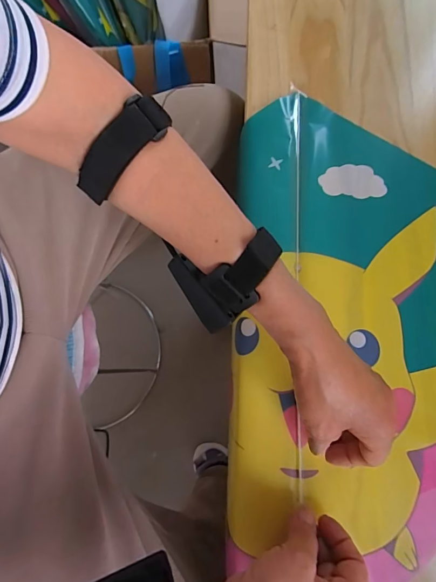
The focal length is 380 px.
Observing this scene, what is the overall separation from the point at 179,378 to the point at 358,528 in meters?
0.587

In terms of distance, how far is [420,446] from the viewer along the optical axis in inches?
14.07

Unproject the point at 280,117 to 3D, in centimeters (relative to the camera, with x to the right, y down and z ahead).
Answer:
(6.9, -19.3, 42.3)

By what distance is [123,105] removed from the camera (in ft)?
0.719

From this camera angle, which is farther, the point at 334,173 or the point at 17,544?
the point at 334,173

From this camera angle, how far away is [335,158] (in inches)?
16.46

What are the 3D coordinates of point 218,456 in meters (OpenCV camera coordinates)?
(0.002, 0.337, 0.775)

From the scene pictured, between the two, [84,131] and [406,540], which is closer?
[84,131]

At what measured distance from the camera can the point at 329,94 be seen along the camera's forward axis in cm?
44.0

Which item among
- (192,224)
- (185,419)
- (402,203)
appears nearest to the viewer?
(192,224)

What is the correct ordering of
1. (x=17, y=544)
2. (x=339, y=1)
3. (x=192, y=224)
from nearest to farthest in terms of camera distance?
(x=192, y=224)
(x=17, y=544)
(x=339, y=1)

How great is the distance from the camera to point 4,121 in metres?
0.195

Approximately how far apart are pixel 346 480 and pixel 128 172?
328mm

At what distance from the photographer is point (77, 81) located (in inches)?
8.09

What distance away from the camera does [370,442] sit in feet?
0.934

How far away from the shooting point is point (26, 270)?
38.8cm

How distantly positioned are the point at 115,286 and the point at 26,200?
545mm

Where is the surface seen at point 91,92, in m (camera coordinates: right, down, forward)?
(-0.070, -0.110, 0.210)

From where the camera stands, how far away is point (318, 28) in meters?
0.448

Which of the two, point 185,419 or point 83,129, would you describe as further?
point 185,419

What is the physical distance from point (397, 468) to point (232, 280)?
0.256m

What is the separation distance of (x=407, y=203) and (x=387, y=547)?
1.092 ft

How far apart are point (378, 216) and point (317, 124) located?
12.5cm
